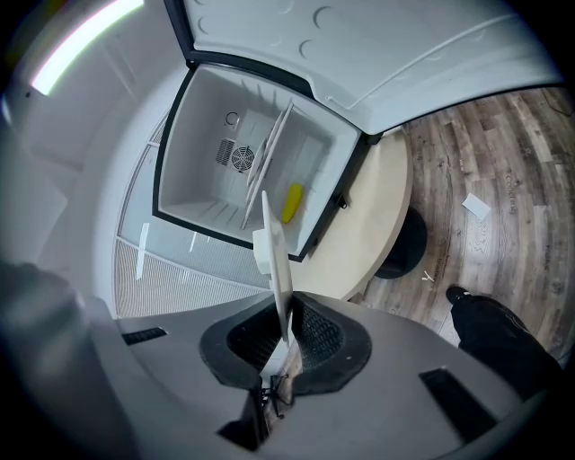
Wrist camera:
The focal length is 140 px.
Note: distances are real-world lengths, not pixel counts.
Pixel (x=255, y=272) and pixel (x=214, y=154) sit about 120.9 cm from each other.
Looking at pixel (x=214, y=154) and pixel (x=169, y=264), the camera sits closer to pixel (x=214, y=154).
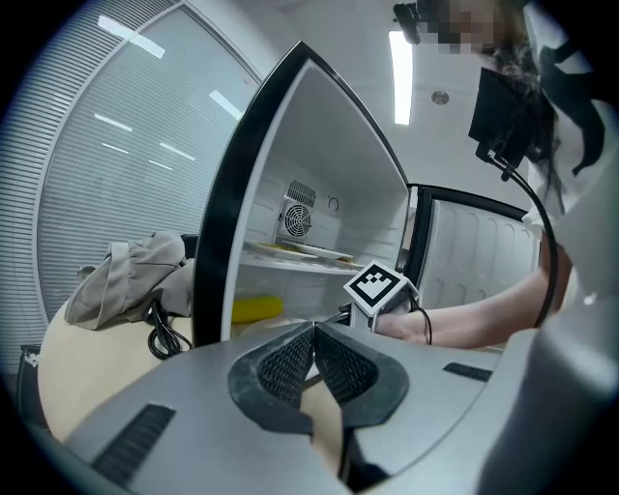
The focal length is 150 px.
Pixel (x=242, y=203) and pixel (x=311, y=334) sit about 10.5 cm from each other.
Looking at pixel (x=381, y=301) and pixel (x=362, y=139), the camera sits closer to pixel (x=381, y=301).
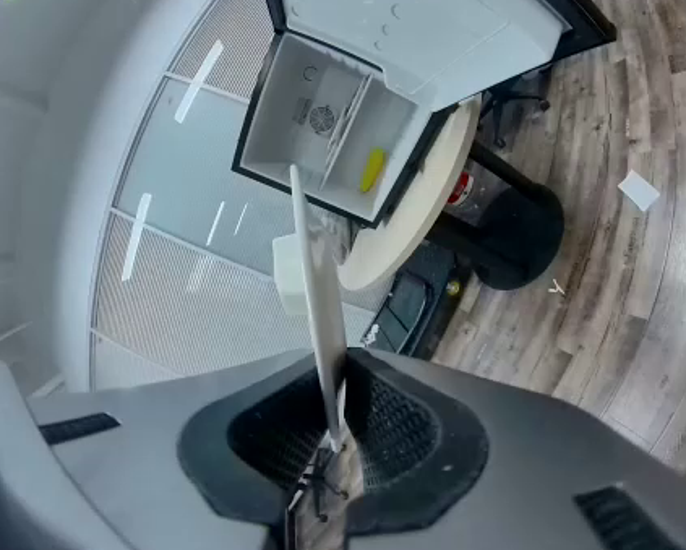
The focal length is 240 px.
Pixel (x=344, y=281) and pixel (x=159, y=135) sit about 175.8 cm from each other.
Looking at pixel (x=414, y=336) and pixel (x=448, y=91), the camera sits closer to pixel (x=448, y=91).
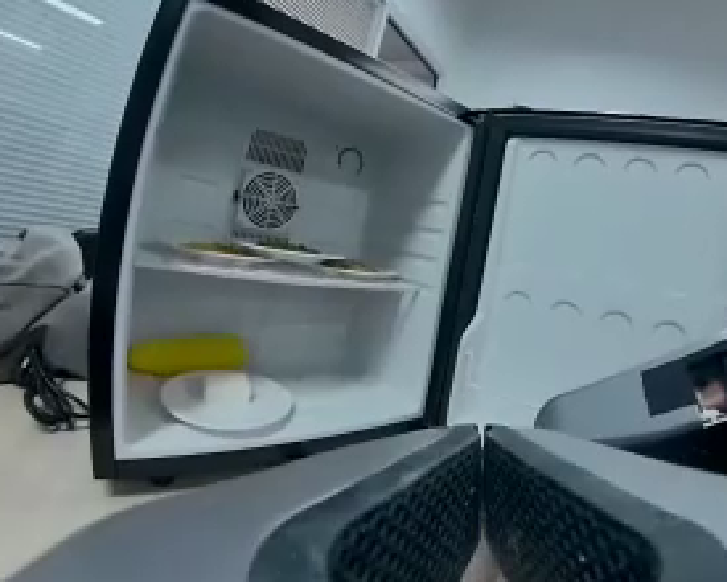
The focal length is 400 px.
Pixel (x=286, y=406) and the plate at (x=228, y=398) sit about 6.9 cm from each other.
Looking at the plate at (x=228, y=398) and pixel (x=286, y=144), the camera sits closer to the plate at (x=228, y=398).
